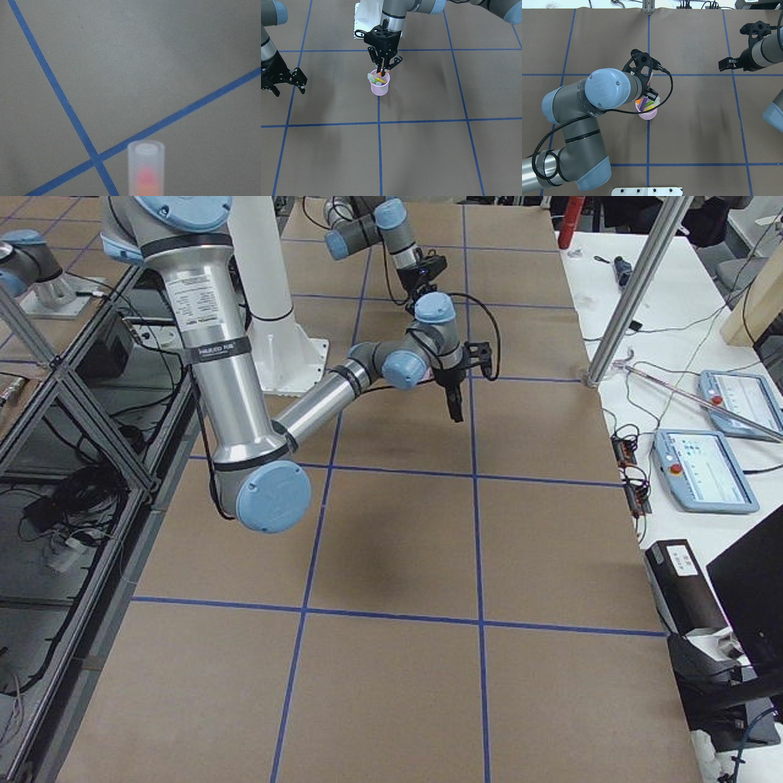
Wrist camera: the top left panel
The real-world distance between the surface at (12, 16) and the surface at (133, 170) is approximately 40 cm.
From the surface at (100, 146) to the surface at (104, 110) it is 5 cm.
The surface at (96, 37) appears at a camera distance of 45 cm.
Measured point to point, the surface at (78, 28) and the surface at (201, 194) are 28 cm apart.
